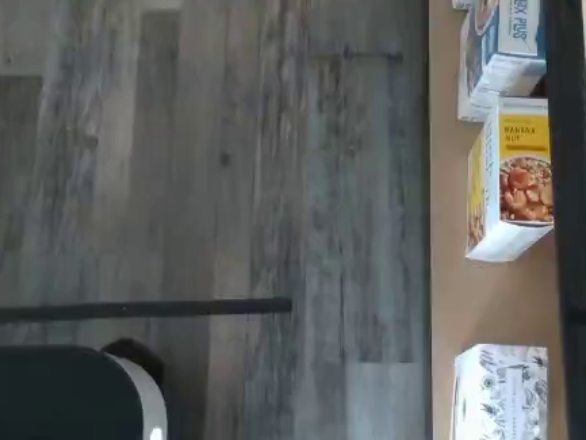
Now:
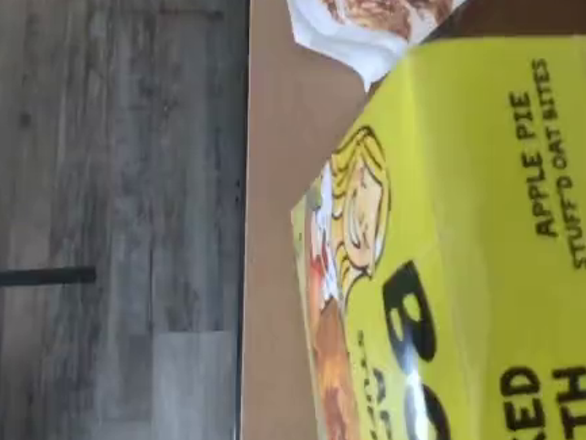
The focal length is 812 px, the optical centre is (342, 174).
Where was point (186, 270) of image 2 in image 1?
[375, 302]
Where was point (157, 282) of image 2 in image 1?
[348, 313]
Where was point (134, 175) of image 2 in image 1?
[324, 211]
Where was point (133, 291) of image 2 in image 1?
[326, 322]
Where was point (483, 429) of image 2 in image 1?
out of view
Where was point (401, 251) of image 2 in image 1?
out of view
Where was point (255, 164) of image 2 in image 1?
out of view
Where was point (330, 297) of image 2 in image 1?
out of view
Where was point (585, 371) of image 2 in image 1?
out of view
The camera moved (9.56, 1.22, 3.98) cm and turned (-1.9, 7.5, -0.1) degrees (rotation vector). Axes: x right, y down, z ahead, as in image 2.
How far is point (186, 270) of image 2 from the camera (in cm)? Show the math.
In image 1: (375, 302)
Lens distortion: small
Without the rotation = (375, 302) rotated by (1.9, -7.5, 0.1) degrees = (268, 275)
Disparity in x = 268 - 186 = 82 px
Pixels from centre = 268 - 342 = -74 px
Depth = (focal length * move right - pixels from centre * move ahead) / disparity = (812 * 9.56 - (-74) * 3.98) / 82 = (7762.72 - (-294.52)) / 82 = 8057.24 / 82 = 98.3 cm
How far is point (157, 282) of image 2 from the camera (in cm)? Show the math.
In image 1: (348, 313)
Lens distortion: small
Without the rotation = (348, 313) rotated by (1.9, -7.5, 0.1) degrees = (241, 286)
Disparity in x = 241 - 157 = 84 px
Pixels from centre = 241 - 342 = -101 px
Depth = (focal length * move right - pixels from centre * move ahead) / disparity = (812 * 9.56 - (-101) * 3.98) / 84 = (7762.72 - (-401.98)) / 84 = 8164.7 / 84 = 97.2 cm
